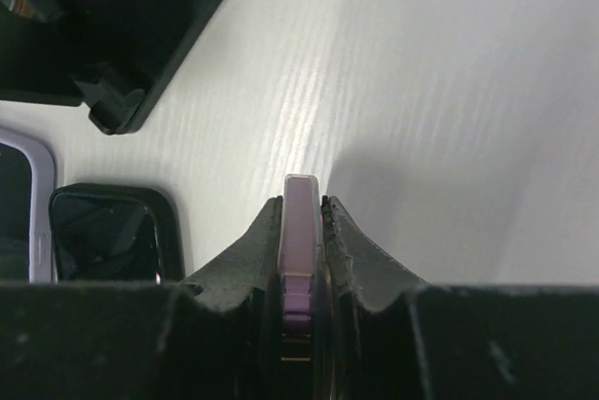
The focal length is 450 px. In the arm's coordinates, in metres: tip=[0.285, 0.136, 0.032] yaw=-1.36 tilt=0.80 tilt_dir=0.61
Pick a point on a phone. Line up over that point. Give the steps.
Phone: at (1, 162)
Where the gripper would land: (330, 186)
Error right in the image ~ -0.184 m
Error up in the image ~ -0.003 m
Image right, in the arm's axes = (cos(yaw), sin(yaw)) = (cos(-1.36), sin(-1.36)) = (0.209, -0.978)
Image up, in the arm's axes = (-sin(yaw), cos(yaw)) = (0.978, 0.209)
Move = error right * image right + error up * image up = -0.184 * (0.209, -0.978) + (-0.003) * (0.978, 0.209) = (-0.041, 0.179) m
New position = tip + move = (0.285, 0.136) + (-0.041, 0.179) = (0.244, 0.315) m
Length of the move = sqrt((-0.041)**2 + 0.179**2) = 0.184 m
Lined up to begin with (within 0.02 m)? 0.184 >= 0.02, so no
